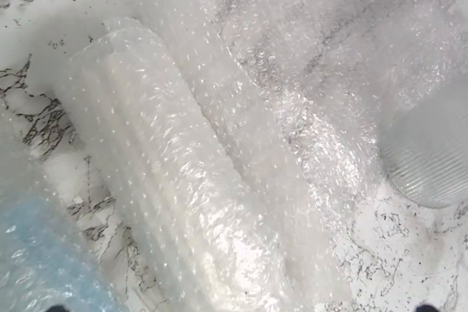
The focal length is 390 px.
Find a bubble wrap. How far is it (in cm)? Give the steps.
Location: (205, 236)
Edges: (153, 269), (263, 209)
Apparent span = sqrt((263 - 153)**2 + (269 - 209)**2) = 125 px
Actual span ~ 7.0 cm
Distance from the camera = focal length * actual span / apparent span = 390 * 7.0 / 125 = 21.8 cm
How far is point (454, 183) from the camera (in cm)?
31.4
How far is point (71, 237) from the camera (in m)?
0.203
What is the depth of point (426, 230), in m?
0.355
